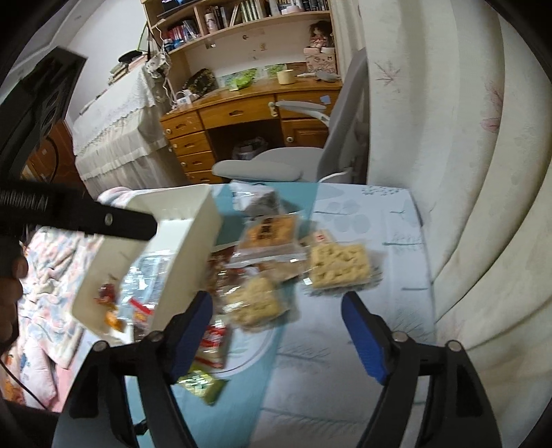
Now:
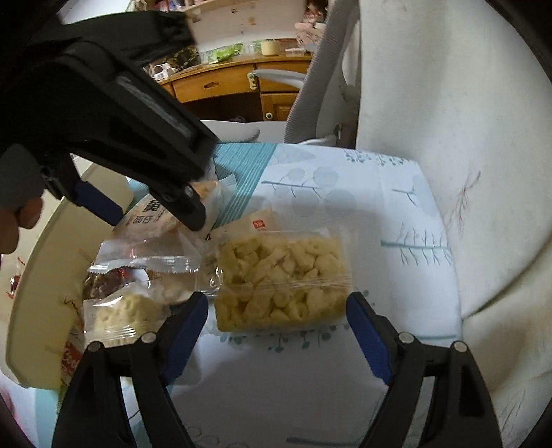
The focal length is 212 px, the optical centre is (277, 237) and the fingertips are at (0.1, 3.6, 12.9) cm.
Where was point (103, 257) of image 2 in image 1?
[240, 259]
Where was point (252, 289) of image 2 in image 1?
[326, 267]
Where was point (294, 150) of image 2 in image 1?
[330, 188]
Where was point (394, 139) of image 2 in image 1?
[392, 175]
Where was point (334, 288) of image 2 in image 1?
[362, 267]
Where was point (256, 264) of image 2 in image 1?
[328, 256]
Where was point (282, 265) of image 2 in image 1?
[338, 257]
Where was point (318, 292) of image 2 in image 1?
[355, 268]
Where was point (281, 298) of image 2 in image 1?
[339, 271]
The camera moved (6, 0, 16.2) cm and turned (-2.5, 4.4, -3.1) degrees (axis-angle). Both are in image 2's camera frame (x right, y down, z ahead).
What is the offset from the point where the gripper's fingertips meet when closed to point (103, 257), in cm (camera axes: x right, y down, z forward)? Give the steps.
Match in image 1: (240, 259)
Lens distortion: too large to triangulate
Depth by eye ~ 12.3 cm
Right of the camera ~ -13.5 cm
Down from the camera ~ 1.5 cm
From the fingertips = (right, down, depth) - fingertips = (-13.5, 1.5, 12.3) - (0.1, 3.6, 12.9) = (-13.6, -2.1, -0.6) cm
Between the fingers? no
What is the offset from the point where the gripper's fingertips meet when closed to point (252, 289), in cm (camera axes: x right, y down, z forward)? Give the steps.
Match in image 1: (326, 267)
Lens distortion: too large to triangulate
Depth by eye ~ 11.9 cm
Right of the camera = (x - centre x) * depth / focal length = (252 - 277) * 11.9 / 212 = -1.4 cm
Down from the camera = (y - centre y) * depth / focal length = (289 - 237) * 11.9 / 212 = 2.9 cm
From the fingertips = (right, down, depth) - fingertips = (-1.4, 2.9, 11.9) - (0.1, 3.6, 12.9) = (-1.5, -0.7, -1.0) cm
Between the fingers? yes
